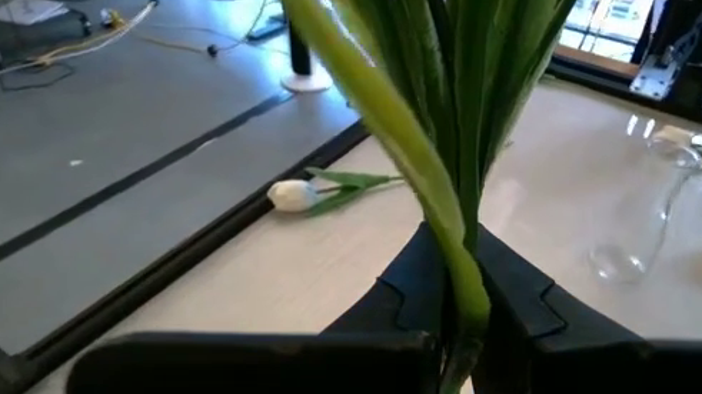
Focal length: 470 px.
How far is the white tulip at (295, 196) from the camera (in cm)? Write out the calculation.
True span ≈ 5.1 cm
Opposite edges: (268, 196), (318, 196)
Span in pixels = 318 − 268 = 50 px
Distance from the camera = focal length × true span ÷ span in pixels = 470 × 5.1 ÷ 50 = 47.9 cm
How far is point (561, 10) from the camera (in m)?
0.084
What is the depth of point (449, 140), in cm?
8.5
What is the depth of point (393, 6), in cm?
7.8
